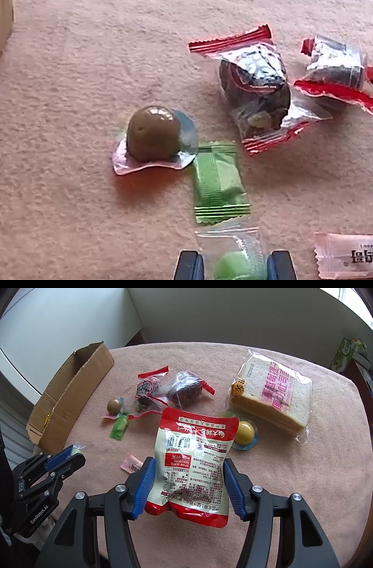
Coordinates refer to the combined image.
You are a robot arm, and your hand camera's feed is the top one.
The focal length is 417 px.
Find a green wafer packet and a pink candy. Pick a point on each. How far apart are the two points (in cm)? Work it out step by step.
Green wafer packet: at (219, 190), depth ≈ 18.1 cm
Pink candy: at (364, 255), depth ≈ 16.8 cm
Offset across the image ≈ 6.8 cm
Depth offset = 18.1 - 16.8 = 1.3 cm
Straight-line distance = √(offset across the image² + depth offset²) = √(6.8² + 1.3²) = 6.9 cm
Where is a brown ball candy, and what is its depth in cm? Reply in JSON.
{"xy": [151, 132], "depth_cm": 18.4}
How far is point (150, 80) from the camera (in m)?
0.227
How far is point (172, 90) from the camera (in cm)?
22.5
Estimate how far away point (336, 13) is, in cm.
32.9
